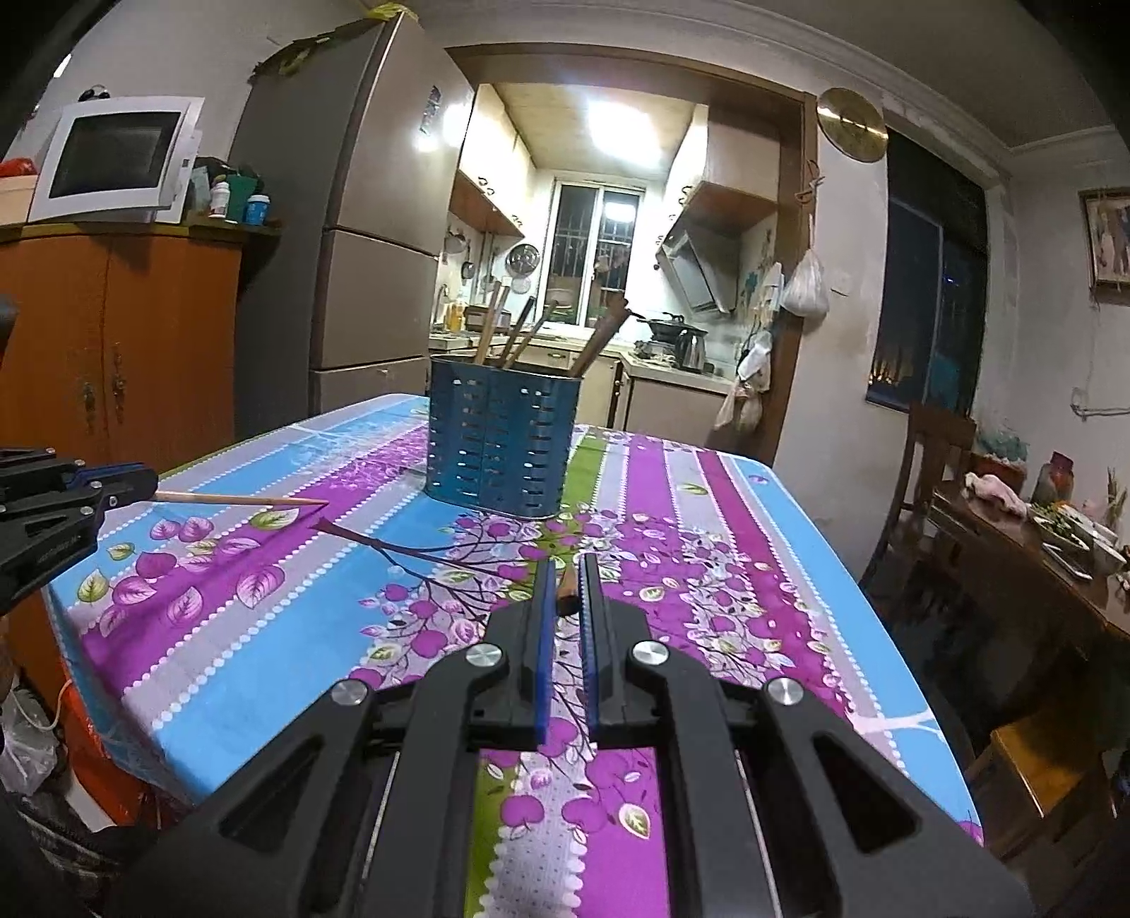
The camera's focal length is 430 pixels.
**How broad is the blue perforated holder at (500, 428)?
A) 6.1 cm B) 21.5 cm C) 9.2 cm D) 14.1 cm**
D)

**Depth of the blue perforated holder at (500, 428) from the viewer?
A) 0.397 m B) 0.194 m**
A)

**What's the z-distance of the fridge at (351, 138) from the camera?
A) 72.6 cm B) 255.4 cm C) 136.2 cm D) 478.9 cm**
A)

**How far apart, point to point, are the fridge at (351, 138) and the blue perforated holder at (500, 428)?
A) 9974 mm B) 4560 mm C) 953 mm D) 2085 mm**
C)

